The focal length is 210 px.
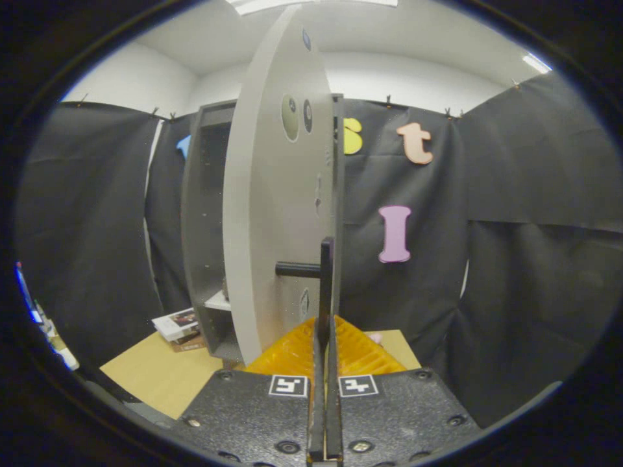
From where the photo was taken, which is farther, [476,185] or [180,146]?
[180,146]

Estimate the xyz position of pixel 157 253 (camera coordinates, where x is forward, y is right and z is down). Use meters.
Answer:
(0.972, -0.877, 0.116)

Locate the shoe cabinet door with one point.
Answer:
(272, 214)

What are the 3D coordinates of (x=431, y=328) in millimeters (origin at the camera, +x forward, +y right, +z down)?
(927, 658, 598)

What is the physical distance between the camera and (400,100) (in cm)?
90.1

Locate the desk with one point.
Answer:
[158, 376]

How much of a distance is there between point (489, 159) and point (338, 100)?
0.780 m

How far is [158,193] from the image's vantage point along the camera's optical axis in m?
0.953

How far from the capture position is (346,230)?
37.12 inches

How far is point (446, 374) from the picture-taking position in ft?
2.542

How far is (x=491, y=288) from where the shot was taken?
2.162ft

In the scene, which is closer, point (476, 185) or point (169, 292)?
point (476, 185)

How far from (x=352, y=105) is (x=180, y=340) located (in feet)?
4.774

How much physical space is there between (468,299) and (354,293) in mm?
610

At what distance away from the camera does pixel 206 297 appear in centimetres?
50.4

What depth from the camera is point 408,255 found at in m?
0.910

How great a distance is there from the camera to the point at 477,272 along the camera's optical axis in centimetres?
77.9

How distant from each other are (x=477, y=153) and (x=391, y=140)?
453 millimetres
